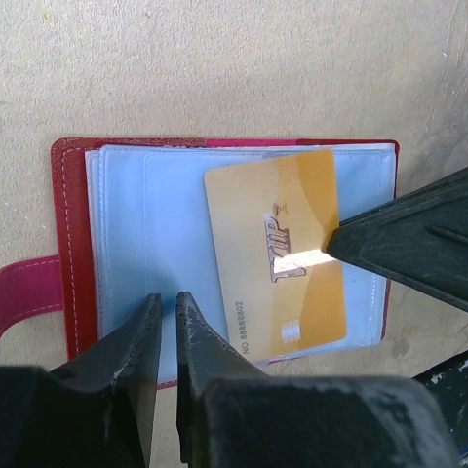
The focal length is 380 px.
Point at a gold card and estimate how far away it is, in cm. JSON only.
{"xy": [274, 205], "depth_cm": 15.3}
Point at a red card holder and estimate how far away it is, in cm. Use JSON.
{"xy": [29, 288], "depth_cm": 13.7}
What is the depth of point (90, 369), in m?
0.07
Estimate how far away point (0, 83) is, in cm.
12.4
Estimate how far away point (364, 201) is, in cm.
17.3
